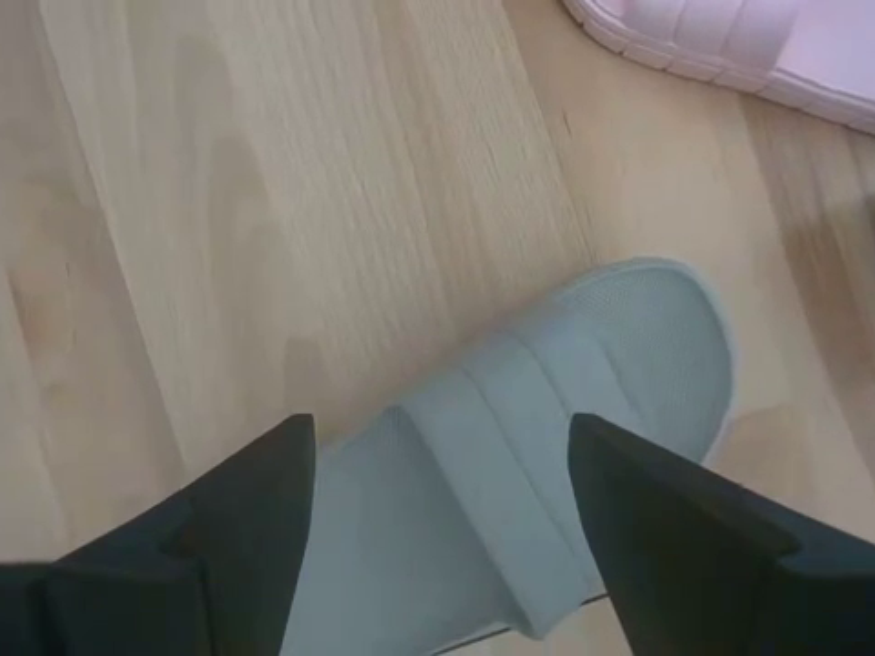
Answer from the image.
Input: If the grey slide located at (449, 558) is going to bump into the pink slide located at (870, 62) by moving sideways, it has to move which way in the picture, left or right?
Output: right
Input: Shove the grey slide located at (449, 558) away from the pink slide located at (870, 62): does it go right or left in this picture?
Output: left
